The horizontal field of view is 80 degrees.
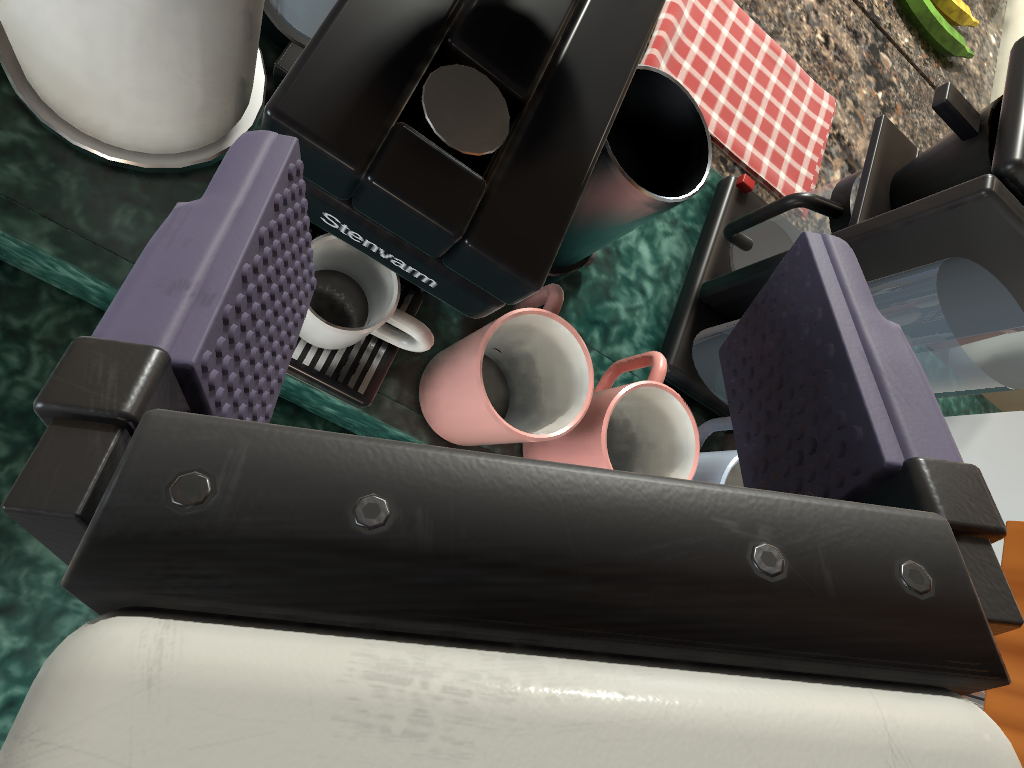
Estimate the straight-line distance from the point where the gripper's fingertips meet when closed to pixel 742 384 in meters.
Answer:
0.05

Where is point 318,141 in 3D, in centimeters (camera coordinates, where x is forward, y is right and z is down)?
(20.8, -6.6, -8.2)

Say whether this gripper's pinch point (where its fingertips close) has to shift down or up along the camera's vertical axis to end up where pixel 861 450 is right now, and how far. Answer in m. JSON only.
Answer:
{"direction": "down", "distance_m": 0.036}

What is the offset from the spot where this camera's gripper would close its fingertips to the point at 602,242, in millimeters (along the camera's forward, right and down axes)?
(309, 58, -75)

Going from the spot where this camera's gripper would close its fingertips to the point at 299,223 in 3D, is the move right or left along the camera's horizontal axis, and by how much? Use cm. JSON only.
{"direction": "left", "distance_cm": 4.6}

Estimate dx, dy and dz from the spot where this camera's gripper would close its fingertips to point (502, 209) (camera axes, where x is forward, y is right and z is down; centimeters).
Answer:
(10.8, -1.0, -4.1)

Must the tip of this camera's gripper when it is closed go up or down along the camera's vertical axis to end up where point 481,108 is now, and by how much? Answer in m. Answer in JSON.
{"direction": "up", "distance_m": 0.082}

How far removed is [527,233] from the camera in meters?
0.24

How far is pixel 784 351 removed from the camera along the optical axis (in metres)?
0.12

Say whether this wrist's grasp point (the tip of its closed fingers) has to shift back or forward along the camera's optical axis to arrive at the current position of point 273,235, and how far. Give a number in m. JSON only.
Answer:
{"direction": "back", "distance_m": 0.029}

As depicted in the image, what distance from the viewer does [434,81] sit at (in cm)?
23.2

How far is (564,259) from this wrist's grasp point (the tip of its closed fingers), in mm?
350

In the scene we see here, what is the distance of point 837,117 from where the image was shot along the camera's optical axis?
96.2 cm

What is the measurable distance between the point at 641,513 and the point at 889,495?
0.05 metres

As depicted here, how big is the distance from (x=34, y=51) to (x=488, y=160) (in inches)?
9.70

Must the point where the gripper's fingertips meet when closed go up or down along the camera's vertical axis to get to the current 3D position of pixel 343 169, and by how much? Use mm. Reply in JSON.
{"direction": "up", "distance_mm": 49}

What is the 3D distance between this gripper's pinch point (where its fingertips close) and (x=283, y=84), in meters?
0.14

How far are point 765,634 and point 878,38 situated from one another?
130.2 cm

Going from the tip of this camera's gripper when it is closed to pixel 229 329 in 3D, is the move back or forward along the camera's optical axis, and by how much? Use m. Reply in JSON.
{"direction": "back", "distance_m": 0.040}

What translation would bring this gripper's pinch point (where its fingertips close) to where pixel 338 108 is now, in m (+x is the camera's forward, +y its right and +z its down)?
(0.084, -0.066, -0.069)
